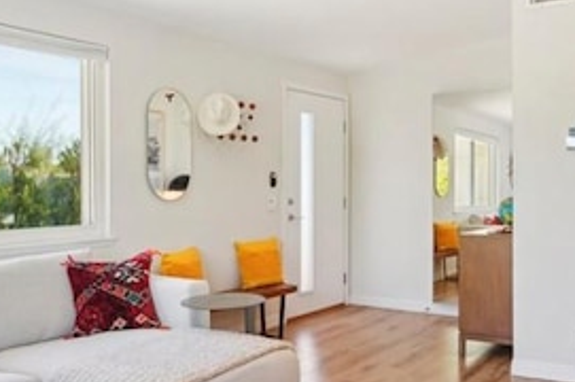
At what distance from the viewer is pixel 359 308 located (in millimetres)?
5985

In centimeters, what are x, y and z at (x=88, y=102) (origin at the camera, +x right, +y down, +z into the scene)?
(-123, -56, 423)

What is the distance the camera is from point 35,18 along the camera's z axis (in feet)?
12.8

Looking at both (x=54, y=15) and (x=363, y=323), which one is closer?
(x=54, y=15)

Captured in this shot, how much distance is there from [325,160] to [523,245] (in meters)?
2.49

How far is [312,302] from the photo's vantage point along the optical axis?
19.1 ft

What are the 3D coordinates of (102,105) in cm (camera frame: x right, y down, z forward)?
(-114, -55, 426)

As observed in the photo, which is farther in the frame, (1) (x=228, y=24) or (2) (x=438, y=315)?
(2) (x=438, y=315)

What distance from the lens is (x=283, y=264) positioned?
18.2 ft

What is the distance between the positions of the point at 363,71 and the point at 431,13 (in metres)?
1.50

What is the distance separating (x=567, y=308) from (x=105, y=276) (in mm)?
2669

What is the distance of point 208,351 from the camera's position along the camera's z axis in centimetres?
278

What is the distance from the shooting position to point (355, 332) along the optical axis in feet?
16.7

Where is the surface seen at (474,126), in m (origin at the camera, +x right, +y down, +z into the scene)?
(2.47, -0.85, 7.99)

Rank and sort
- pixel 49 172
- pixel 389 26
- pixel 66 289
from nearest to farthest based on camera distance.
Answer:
pixel 66 289
pixel 49 172
pixel 389 26

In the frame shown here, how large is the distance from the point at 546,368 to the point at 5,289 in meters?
3.03

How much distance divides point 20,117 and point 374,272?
340cm

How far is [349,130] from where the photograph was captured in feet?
20.3

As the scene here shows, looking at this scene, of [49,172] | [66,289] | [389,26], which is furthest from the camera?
[389,26]

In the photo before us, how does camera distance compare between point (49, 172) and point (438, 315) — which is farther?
point (438, 315)

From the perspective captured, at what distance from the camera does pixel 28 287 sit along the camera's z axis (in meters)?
3.35

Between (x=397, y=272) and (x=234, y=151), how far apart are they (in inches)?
78.0

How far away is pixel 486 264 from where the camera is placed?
426 centimetres
